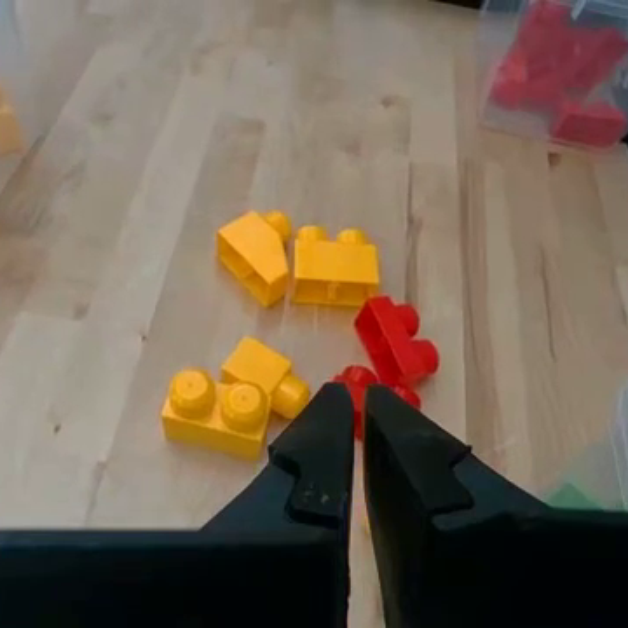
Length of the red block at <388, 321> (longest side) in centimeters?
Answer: Looks like 6.8 cm.
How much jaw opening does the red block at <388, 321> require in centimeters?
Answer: I'd put it at 4.2 cm.
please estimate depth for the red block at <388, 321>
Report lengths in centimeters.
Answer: That's 40.3 cm.
